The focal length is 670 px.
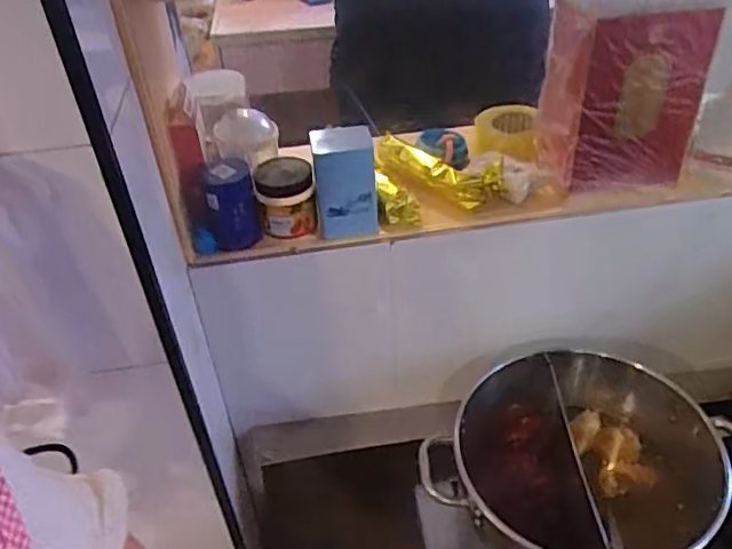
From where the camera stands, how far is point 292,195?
83.6 cm

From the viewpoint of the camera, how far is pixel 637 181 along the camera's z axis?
2.921 feet

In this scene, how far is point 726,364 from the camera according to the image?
1123 mm

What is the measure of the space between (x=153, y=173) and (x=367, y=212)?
26.5 cm

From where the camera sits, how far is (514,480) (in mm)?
1011

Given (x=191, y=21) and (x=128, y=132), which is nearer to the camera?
(x=128, y=132)

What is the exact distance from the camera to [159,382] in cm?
78.1

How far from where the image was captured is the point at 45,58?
51.4 centimetres

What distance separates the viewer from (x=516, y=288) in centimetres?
101.6

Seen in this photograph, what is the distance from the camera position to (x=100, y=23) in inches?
25.03

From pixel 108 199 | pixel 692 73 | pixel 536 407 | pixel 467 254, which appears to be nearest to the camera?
pixel 108 199

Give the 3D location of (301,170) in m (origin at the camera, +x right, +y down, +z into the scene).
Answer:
(-0.083, -0.133, 0.858)

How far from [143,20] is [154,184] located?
0.18m

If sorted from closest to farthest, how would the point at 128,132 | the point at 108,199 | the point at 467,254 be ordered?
the point at 108,199 → the point at 128,132 → the point at 467,254

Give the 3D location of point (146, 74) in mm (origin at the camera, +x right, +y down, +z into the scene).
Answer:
(-226, -206, 690)

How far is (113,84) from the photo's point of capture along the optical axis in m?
0.68

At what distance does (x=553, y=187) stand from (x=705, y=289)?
32.4 centimetres

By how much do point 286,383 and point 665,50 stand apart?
0.71 meters

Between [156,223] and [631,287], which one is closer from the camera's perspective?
[156,223]

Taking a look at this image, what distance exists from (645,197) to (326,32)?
0.75m

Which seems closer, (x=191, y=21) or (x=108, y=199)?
(x=108, y=199)

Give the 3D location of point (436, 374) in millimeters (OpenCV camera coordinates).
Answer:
(115, 163, 1092)

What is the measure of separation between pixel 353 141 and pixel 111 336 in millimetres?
365
